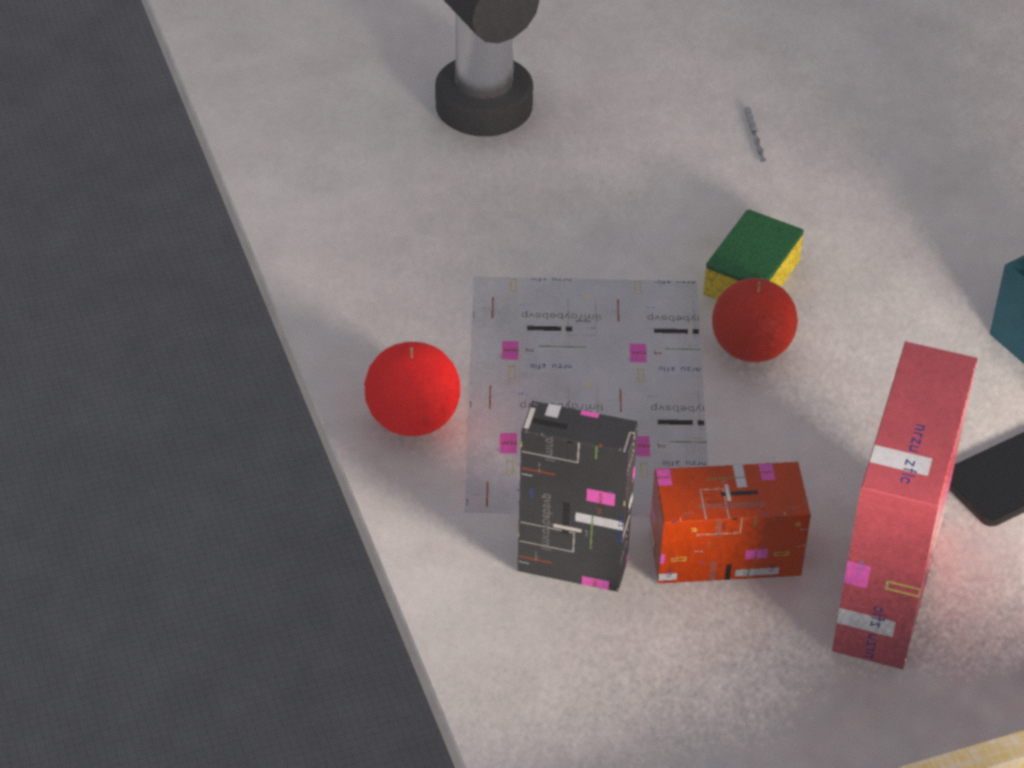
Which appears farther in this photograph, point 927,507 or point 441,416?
point 441,416

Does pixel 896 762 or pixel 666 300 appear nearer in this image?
pixel 896 762

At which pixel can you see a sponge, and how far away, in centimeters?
(754, 253), 218.5 centimeters

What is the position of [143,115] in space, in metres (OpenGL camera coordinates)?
(-0.534, 0.389, -3.421)

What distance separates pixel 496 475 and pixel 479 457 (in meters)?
0.026

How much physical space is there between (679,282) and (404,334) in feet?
0.873

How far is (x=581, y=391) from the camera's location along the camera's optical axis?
2.111 meters

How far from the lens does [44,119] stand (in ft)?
11.191

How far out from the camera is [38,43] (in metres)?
3.538

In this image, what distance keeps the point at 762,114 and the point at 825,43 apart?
0.142 metres

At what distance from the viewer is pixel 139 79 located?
3.480 metres

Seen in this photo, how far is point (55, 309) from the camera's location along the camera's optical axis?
10.271 feet

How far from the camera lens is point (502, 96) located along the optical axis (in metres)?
2.352

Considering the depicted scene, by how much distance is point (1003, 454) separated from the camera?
6.738 feet

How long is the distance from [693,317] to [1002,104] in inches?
18.25

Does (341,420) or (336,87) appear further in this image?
(336,87)

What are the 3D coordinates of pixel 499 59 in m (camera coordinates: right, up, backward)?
(-0.012, 0.319, -2.321)

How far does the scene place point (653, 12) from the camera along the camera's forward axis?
8.248 ft
